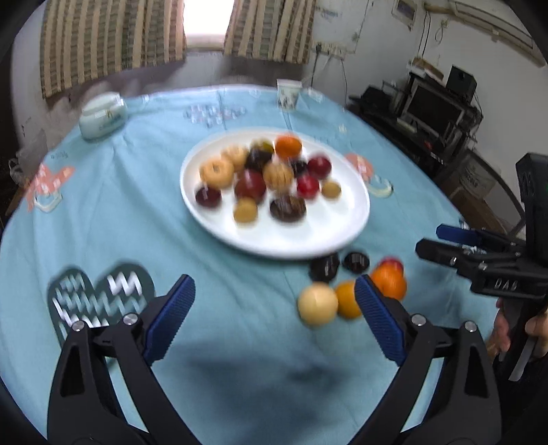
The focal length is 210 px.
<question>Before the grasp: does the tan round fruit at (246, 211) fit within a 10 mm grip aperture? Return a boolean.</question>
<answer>False</answer>
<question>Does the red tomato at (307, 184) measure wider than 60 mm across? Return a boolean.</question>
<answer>False</answer>
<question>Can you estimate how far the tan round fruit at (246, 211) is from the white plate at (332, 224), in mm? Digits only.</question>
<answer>111</answer>
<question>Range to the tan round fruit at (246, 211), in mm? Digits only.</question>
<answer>227</answer>
